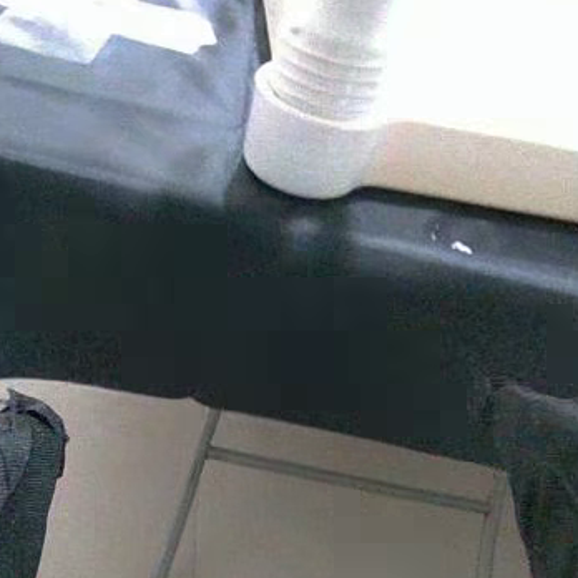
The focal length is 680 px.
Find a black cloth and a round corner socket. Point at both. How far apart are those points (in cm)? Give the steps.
Black cloth: at (40, 216), depth: about 26.5 cm
Round corner socket: at (306, 156), depth: about 25.8 cm
Offset across the image: about 10.5 cm
Depth offset = 26.5 - 25.8 = 0.7 cm
Straight-line distance = sqrt(offset across the image^2 + depth offset^2) = sqrt(10.5^2 + 0.7^2) = 10.5 cm
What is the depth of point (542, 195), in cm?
28.6
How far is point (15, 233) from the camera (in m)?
0.270
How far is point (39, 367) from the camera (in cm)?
31.1
